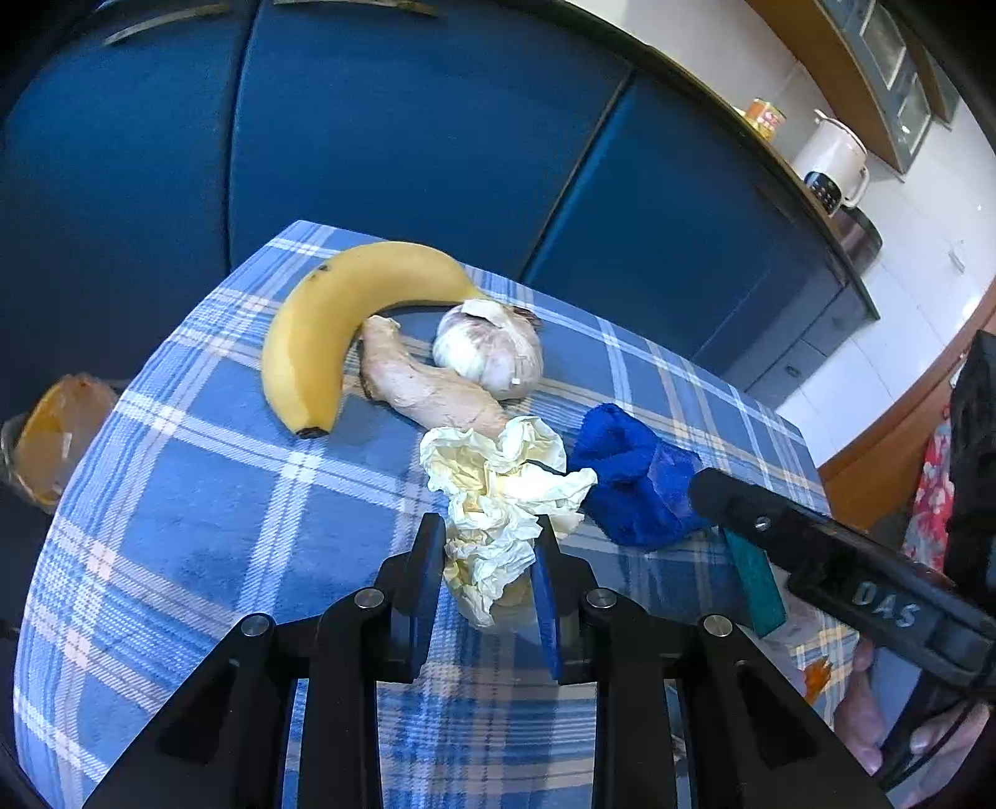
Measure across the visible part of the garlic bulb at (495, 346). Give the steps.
Actual span ≈ 5.4 cm
Edges: (441, 319), (542, 370)
Span in the image = √((542 - 441)² + (370 - 319)²) = 113 px
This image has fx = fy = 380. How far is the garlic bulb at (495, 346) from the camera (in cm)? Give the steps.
Depth = focal length · actual span / span in the image = 380 · 5.4 / 113 = 18.2 cm
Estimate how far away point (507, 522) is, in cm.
11.4
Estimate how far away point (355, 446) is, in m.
0.149
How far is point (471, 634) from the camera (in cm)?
12.1
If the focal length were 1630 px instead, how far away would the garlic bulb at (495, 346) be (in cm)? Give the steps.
Depth = focal length · actual span / span in the image = 1630 · 5.4 / 113 = 77.9 cm
